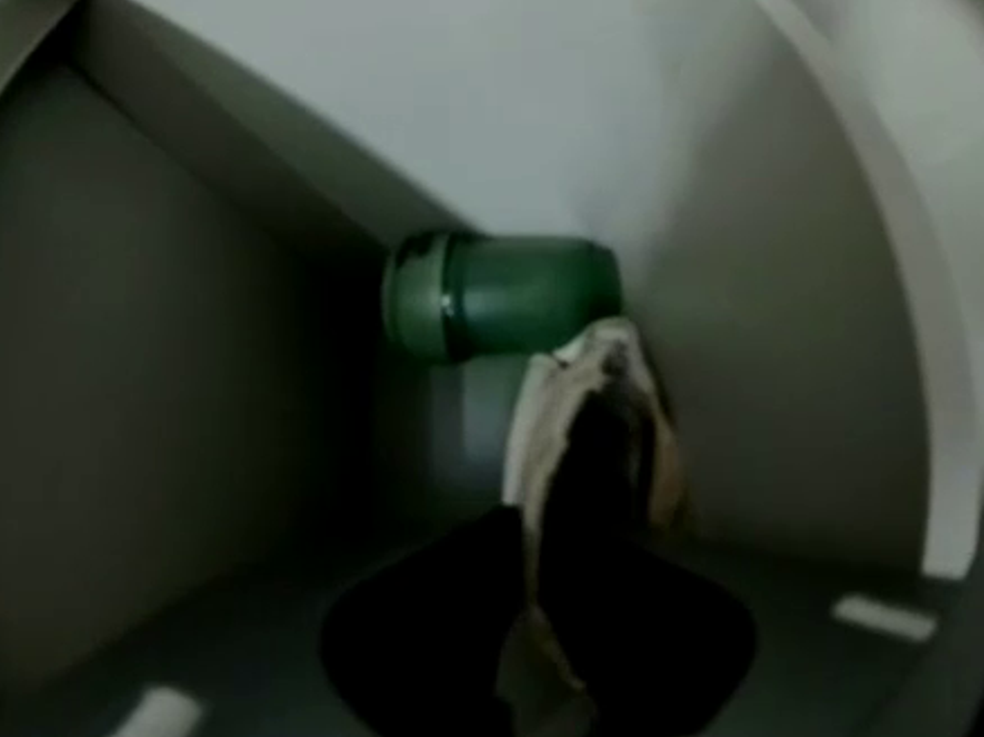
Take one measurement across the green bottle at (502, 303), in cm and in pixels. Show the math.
Physical span ≈ 7.1 cm
Edges: (502, 237), (502, 353)
Apparent span = 353 − 237 = 116 px
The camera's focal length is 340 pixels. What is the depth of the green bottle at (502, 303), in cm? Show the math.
Distance = focal length × physical span / apparent span = 340 × 7.1 / 116 = 20.8 cm
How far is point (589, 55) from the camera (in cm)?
10.3
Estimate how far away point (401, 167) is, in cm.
15.6
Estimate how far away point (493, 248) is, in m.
0.200
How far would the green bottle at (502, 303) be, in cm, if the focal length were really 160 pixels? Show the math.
Distance = focal length × physical span / apparent span = 160 × 7.1 / 116 = 9.8 cm
